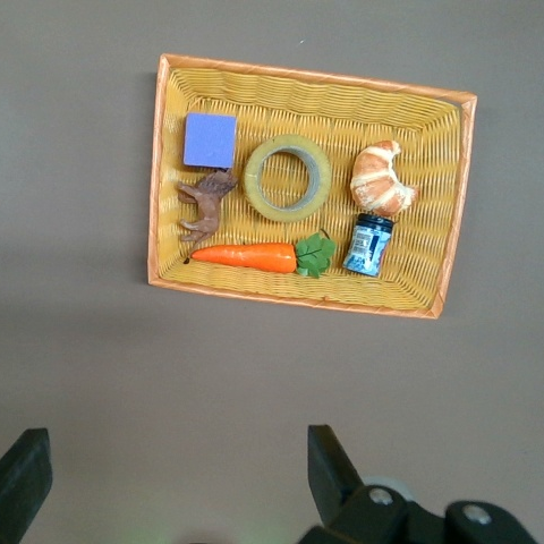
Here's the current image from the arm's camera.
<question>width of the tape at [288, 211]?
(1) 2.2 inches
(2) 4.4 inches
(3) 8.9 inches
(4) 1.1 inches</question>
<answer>(2)</answer>
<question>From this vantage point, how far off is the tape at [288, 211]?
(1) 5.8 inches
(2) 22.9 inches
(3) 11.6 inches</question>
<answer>(2)</answer>
